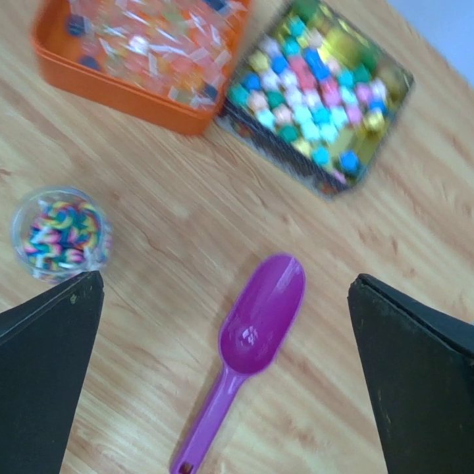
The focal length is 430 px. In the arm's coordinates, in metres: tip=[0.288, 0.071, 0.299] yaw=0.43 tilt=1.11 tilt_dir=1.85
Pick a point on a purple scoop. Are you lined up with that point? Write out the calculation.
Purple scoop: at (253, 331)
Spot straight below the gripper: (142, 310)
Offset right in the image ≈ 0.101 m
Offset up in the image ≈ -0.020 m
Image right, in the arm's axes = (cos(yaw), sin(yaw)) = (cos(0.43), sin(0.43)) = (0.909, 0.417)
Image up, in the arm's axes = (-sin(yaw), cos(yaw)) = (-0.417, 0.909)
Move = offset right × image right + offset up × image up = 0.101 × (0.909, 0.417) + (-0.020) × (-0.417, 0.909) = (0.100, 0.024) m
Target = tip + move = (0.288, 0.071) + (0.100, 0.024) = (0.388, 0.095) m
Distance to move = √(0.100² + 0.024²) = 0.103 m
Lined up (within 0.02 m)? 0.103 ≥ 0.02, so no
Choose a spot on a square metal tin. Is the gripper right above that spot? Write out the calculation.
Square metal tin: at (313, 89)
Spot straight below the gripper: (142, 310)
Offset right in the image ≈ 0.183 m
Offset up in the image ≈ 0.254 m
Image right, in the arm's axes = (cos(yaw), sin(yaw)) = (cos(0.43), sin(0.43)) = (0.909, 0.417)
Image up, in the arm's axes = (-sin(yaw), cos(yaw)) = (-0.417, 0.909)
Move = offset right × image right + offset up × image up = 0.183 × (0.909, 0.417) + 0.254 × (-0.417, 0.909) = (0.060, 0.307) m
Target = tip + move = (0.288, 0.071) + (0.060, 0.307) = (0.348, 0.378) m
Distance to move = √(0.060² + 0.307²) = 0.313 m
Lined up (within 0.02 m)? 0.313 ≥ 0.02, so no
